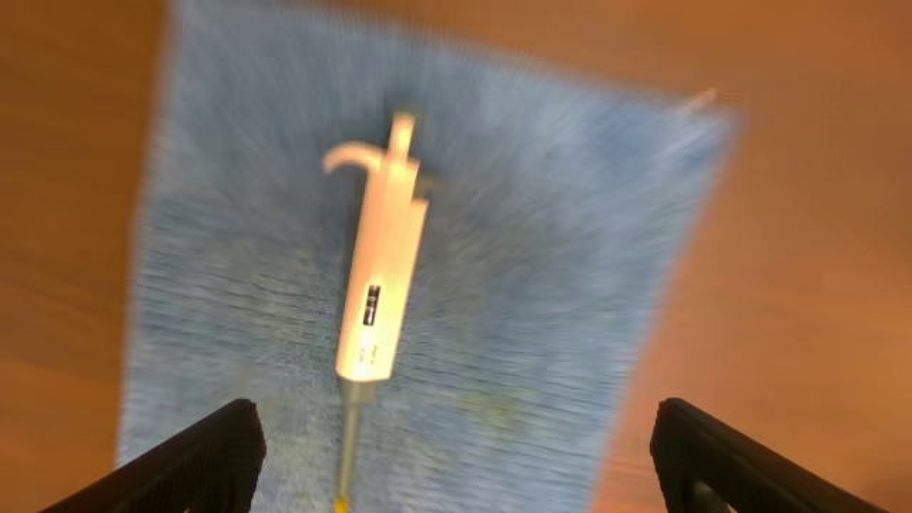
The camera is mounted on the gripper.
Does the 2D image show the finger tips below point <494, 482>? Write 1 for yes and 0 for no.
0.
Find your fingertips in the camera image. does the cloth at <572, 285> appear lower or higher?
Higher.
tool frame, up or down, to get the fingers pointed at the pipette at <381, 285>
Down.
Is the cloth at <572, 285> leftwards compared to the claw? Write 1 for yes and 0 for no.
0
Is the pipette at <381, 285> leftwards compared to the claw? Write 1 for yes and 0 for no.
1
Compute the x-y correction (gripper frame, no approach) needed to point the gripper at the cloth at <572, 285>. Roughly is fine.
Right: 6 cm and down: 6 cm.
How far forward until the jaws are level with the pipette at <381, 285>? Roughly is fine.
13 cm.
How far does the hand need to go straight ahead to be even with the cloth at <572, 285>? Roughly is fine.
16 cm.
